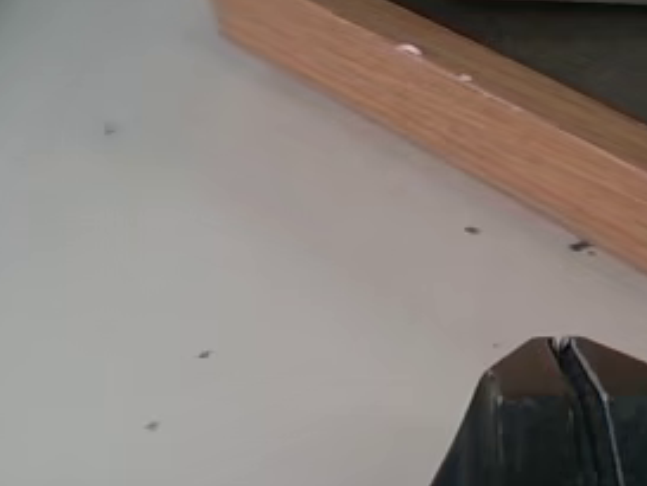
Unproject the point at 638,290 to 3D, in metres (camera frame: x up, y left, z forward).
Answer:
(-0.008, -0.052, 0.151)

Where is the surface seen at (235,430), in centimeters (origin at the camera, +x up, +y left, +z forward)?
(-2.8, 1.3, 14.1)

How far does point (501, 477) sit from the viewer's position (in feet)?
0.218

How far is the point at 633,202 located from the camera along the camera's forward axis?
0.472 ft

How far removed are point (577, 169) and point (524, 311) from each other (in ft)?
0.081

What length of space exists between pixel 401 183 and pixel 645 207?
0.046 metres

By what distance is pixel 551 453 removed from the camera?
6.8 cm

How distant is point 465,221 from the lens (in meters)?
0.163

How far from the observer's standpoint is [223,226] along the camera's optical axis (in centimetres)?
16.8

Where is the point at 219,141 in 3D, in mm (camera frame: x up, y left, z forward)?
(19, 19, 182)

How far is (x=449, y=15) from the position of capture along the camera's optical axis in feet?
0.552

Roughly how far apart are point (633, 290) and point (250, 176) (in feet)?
0.234

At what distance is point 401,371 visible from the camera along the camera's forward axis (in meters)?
0.143

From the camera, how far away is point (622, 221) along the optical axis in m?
0.148

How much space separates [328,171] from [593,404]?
0.106 metres

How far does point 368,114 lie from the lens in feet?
0.594

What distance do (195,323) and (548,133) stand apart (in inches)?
2.53

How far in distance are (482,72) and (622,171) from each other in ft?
0.099
